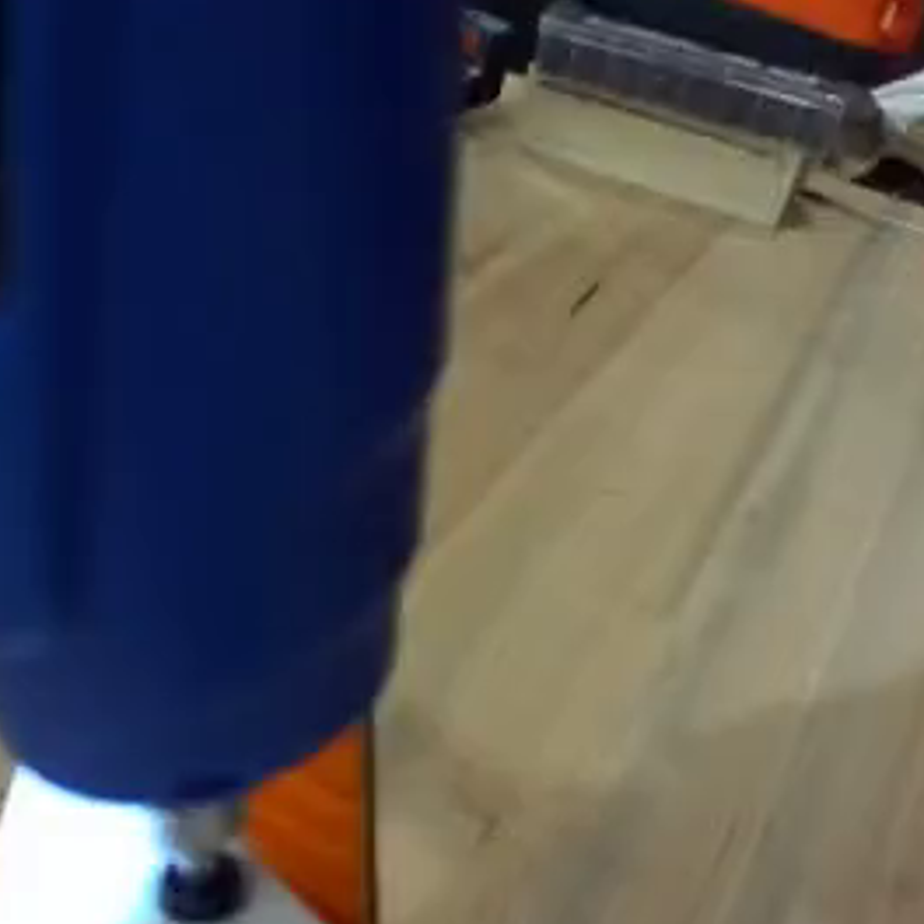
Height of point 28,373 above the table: 9.5 inches
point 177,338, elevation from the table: 9.6 inches
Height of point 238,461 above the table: 9.3 inches
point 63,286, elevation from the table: 9.7 inches
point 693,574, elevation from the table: 0.0 inches
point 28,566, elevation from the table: 9.0 inches
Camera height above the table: 11.0 inches
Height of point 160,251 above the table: 9.8 inches
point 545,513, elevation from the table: 0.0 inches
